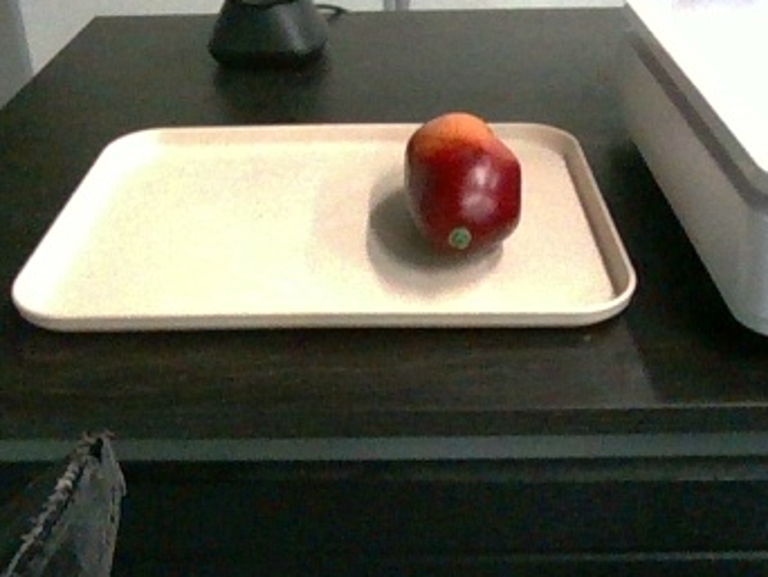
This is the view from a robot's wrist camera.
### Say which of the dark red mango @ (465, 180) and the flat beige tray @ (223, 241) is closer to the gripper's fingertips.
The dark red mango

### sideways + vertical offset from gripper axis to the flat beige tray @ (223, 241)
Left by 0.099 m / down by 0.173 m

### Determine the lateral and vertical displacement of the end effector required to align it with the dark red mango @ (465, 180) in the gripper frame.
Right by 0.030 m / down by 0.123 m

